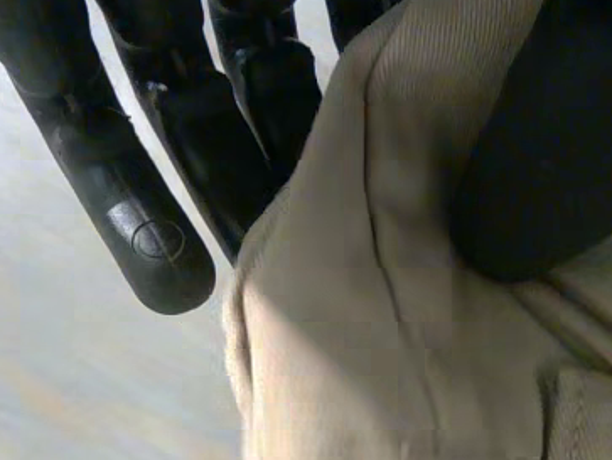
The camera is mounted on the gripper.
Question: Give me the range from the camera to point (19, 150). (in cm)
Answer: Maybe 64.5 cm.

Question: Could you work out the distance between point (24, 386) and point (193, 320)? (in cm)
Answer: Best guess: 16.0 cm.

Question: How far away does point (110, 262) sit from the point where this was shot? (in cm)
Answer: Somewhere near 60.2 cm.

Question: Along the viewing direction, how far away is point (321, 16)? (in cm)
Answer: About 65.0 cm from the camera.

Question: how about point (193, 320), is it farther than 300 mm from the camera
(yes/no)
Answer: yes

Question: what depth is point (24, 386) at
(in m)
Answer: About 0.581 m from the camera.

